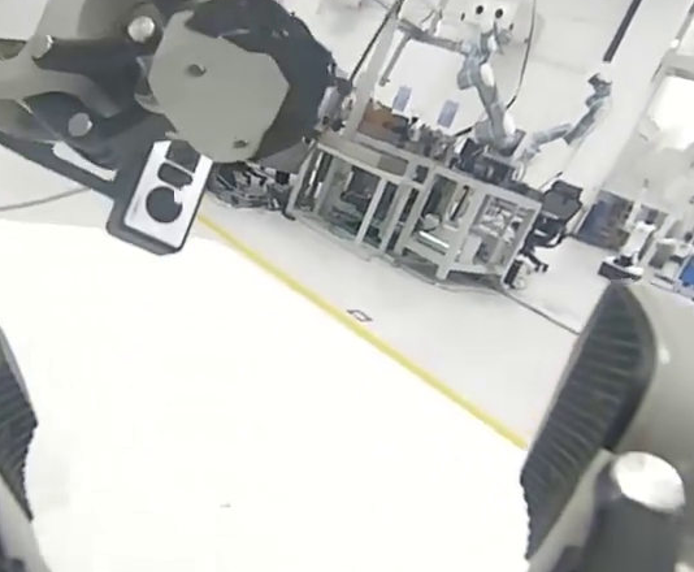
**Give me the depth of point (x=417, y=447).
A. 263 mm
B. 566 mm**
B. 566 mm

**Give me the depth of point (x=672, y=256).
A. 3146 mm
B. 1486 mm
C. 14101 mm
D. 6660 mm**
D. 6660 mm

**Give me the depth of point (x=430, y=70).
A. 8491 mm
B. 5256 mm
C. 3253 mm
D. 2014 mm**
B. 5256 mm

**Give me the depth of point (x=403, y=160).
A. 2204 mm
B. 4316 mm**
B. 4316 mm

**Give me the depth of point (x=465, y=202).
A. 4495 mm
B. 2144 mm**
A. 4495 mm

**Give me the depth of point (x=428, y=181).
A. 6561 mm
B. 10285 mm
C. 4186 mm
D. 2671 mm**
C. 4186 mm

